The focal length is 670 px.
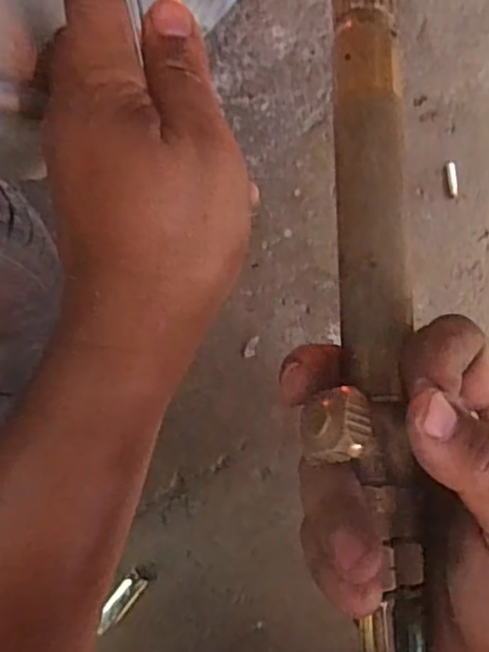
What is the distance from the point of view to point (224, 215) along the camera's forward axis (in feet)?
0.852

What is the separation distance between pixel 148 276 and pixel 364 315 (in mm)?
81

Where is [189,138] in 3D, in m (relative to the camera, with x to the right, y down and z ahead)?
(-0.018, -0.067, 0.252)

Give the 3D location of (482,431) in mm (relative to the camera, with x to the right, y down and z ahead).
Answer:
(79, 35, 210)

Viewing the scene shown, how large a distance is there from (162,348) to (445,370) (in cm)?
10.5

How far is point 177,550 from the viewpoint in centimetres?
74.5

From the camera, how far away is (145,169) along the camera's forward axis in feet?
0.813

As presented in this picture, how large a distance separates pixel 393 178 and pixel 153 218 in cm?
9.6

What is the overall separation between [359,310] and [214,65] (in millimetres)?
612

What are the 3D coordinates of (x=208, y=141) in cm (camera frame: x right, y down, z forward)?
(-1.1, -6.7, 25.5)

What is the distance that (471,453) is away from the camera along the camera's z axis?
0.675ft

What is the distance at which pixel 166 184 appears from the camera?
248mm

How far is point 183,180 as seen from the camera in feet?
0.817

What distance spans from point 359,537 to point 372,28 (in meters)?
0.203

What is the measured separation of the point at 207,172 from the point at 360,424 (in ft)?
0.353

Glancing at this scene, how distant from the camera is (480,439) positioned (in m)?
0.208

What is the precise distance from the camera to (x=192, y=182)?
0.250 meters

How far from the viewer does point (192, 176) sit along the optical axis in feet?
0.820
